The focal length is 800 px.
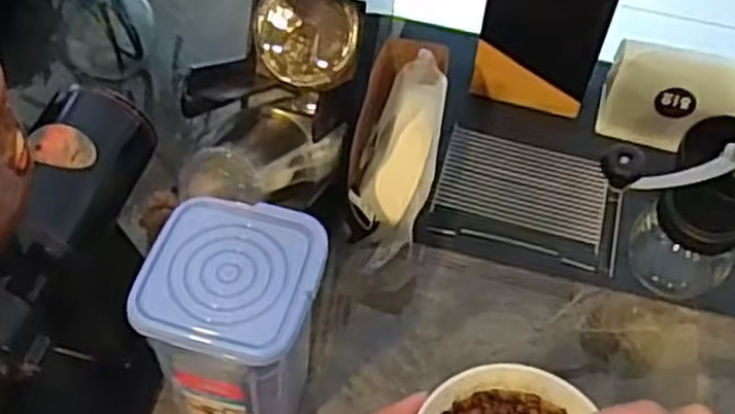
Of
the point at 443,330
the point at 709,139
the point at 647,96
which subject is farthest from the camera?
the point at 647,96

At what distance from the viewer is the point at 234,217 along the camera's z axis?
1.679 ft

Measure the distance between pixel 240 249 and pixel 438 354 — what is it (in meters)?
0.238

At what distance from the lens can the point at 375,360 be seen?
67.6 centimetres

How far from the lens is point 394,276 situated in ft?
2.326

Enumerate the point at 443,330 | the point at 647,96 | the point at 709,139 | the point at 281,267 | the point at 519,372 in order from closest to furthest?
the point at 519,372 → the point at 281,267 → the point at 709,139 → the point at 443,330 → the point at 647,96

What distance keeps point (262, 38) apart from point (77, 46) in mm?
213

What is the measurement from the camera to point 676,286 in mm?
717

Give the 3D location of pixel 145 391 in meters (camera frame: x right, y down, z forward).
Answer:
(-0.178, 0.149, 0.644)

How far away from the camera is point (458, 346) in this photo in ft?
2.216

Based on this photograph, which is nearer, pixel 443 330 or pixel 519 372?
pixel 519 372

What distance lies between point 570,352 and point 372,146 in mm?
249

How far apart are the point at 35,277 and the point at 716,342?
0.554 m

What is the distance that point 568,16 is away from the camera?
0.744m

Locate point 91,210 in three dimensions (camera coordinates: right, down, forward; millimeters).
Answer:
(-188, 3, 548)

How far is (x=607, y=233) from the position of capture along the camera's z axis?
0.726 metres

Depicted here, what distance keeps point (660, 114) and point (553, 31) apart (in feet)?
0.441

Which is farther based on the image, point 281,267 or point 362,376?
point 362,376

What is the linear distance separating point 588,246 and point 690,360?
0.428 ft

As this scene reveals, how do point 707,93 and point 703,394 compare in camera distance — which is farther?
point 707,93

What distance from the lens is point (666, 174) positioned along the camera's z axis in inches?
24.38

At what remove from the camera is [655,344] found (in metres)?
0.687

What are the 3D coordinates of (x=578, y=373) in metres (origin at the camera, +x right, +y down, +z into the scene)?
(0.181, 0.143, 0.677)
